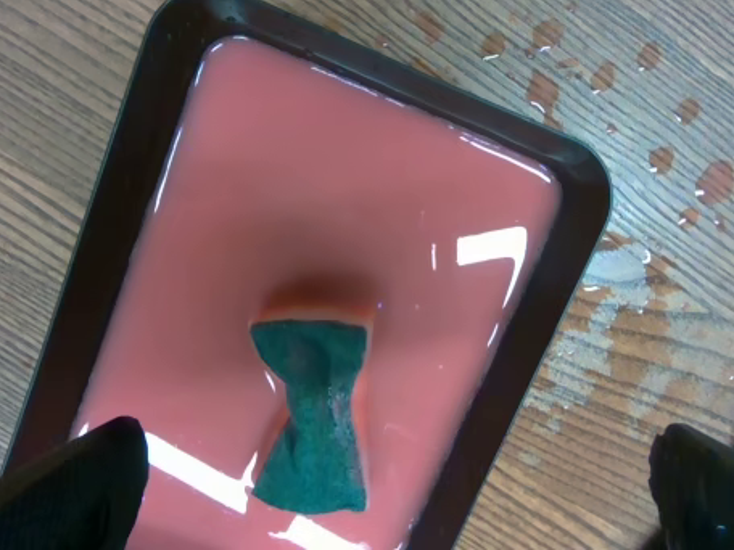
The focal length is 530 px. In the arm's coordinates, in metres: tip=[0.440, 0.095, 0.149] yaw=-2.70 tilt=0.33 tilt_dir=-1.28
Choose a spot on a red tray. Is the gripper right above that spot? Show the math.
Red tray: at (367, 180)
Spot straight below the gripper: (382, 293)
Error right in the picture ~ -0.007 m
Error up in the picture ~ 0.052 m
Picture right, in the arm's axes = (cos(yaw), sin(yaw)) = (cos(-2.70), sin(-2.70)) = (-0.904, -0.427)
Picture up, in the arm's axes = (-sin(yaw), cos(yaw)) = (0.427, -0.904)
Move = error right * picture right + error up * picture up = -0.007 * (-0.904, -0.427) + 0.052 * (0.427, -0.904) = (0.029, -0.044) m
Target = tip + move = (0.440, 0.095) + (0.029, -0.044) = (0.469, 0.051) m
Distance to move = sqrt(0.029**2 + (-0.044)**2) = 0.053 m
Lined up (within 0.02 m)? 0.053 >= 0.02, so no
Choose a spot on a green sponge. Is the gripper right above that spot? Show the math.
Green sponge: at (314, 414)
Spot straight below the gripper: (382, 293)
Error right in the picture ~ -0.029 m
Error up in the picture ~ -0.046 m
Picture right, in the arm's axes = (cos(yaw), sin(yaw)) = (cos(-2.70), sin(-2.70)) = (-0.904, -0.427)
Picture up, in the arm's axes = (-sin(yaw), cos(yaw)) = (0.427, -0.904)
Move = error right * picture right + error up * picture up = -0.029 * (-0.904, -0.427) + (-0.046) * (0.427, -0.904) = (0.007, 0.054) m
Target = tip + move = (0.440, 0.095) + (0.007, 0.054) = (0.447, 0.149) m
Distance to move = sqrt(0.007**2 + 0.054**2) = 0.054 m
Lined up (within 0.02 m)? 0.054 >= 0.02, so no
